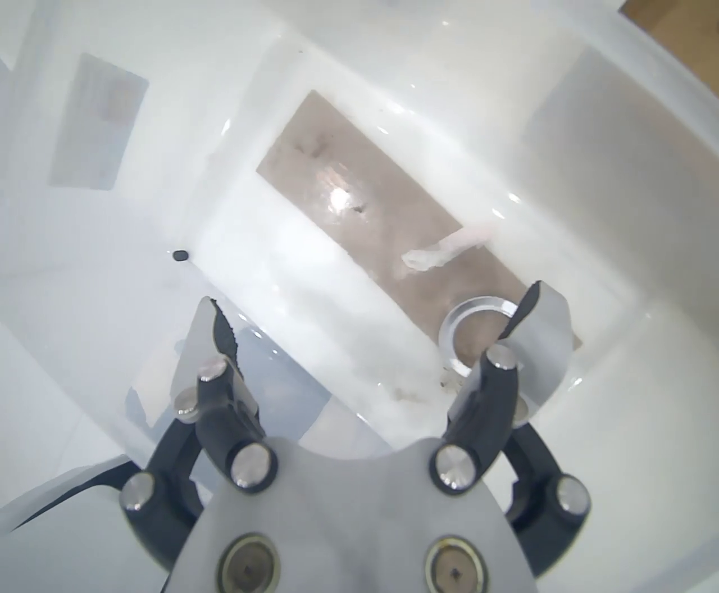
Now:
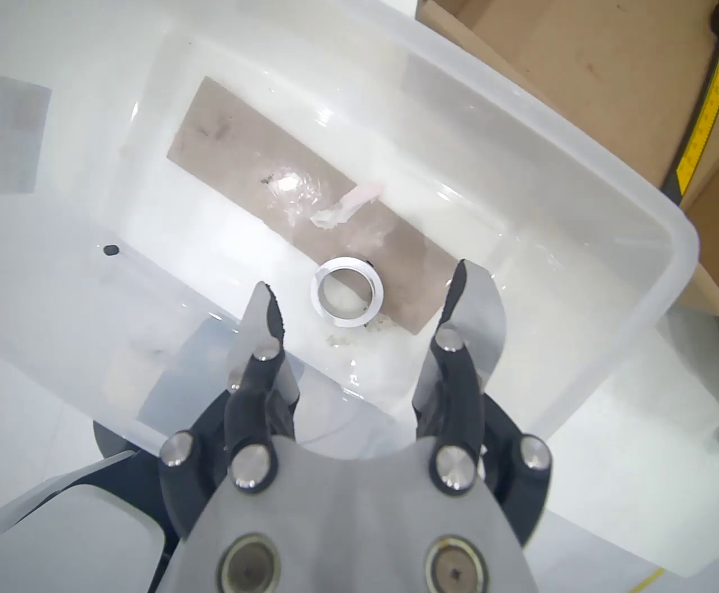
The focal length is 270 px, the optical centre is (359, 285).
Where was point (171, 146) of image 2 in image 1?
[262, 160]
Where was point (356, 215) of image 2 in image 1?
[456, 261]
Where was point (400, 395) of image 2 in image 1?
hidden
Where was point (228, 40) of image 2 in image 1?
[343, 54]
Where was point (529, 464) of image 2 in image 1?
on the gripper
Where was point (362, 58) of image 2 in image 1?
[493, 88]
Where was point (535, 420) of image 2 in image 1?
[616, 517]
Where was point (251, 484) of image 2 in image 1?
on the gripper
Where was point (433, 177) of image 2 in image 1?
[555, 229]
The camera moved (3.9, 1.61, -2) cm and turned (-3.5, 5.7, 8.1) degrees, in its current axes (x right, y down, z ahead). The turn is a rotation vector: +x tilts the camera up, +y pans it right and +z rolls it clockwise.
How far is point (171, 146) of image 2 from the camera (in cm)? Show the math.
In image 1: (262, 160)
Lens distortion: too large to triangulate
Estimated depth ≈ 17.3 cm
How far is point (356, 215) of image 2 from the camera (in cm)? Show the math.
In image 1: (456, 261)
Lens distortion: small
Corrected for the turn = (456, 261) rotated by (3.5, -5.7, -8.1) degrees = (422, 234)
Parallax in x = 422 - 356 = 66 px
Pixels from centre = 422 - 359 = 63 px
Depth = (focal length × move right - pixels from centre × move ahead) / parallax = (270 × 3.9 - 63 × (-2)) / 66 = (1053 - (-126)) / 66 = 1179 / 66 = 17.9 cm
